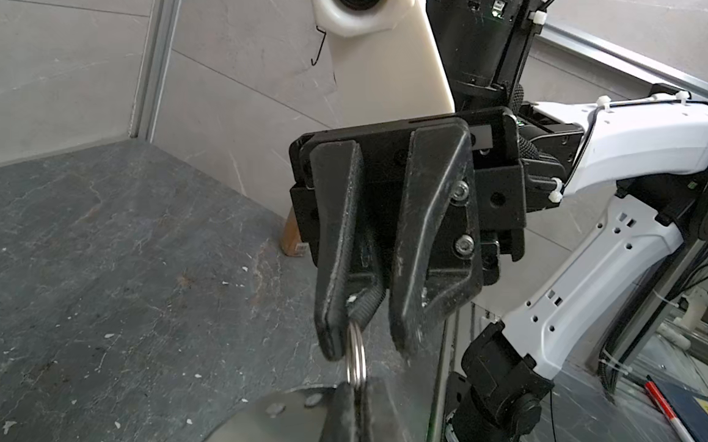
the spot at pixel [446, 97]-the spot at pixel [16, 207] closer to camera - the spot at pixel [446, 97]
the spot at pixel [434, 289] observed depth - 15 centimeters
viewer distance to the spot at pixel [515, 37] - 23 centimeters
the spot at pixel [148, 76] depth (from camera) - 84 centimeters
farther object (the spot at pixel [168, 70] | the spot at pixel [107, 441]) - the spot at pixel [168, 70]
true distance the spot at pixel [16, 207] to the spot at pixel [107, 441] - 36 centimeters
